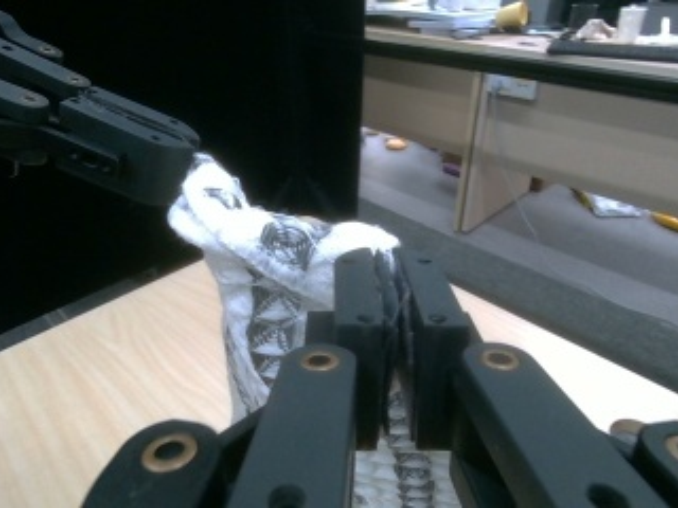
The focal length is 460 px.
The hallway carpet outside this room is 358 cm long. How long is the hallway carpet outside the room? 358 cm
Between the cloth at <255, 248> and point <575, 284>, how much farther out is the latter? about 148.1 cm
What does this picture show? It shows black robotic grippers handling a patterned white cloth over a wooden table in an office-like room.
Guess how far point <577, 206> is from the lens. about 207.2 cm
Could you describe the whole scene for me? Two black robot grippers are holding a white cloth with a dark pattern above a light wooden tabletop. Behind them is a dark panel on the left and a cluttered desk on the right. A few items are scattered on the grey floor beneath the desk.
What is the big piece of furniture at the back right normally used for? Working at, as a desk
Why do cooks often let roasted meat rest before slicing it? Resting helps the meat keep more of its juices when it is cut.
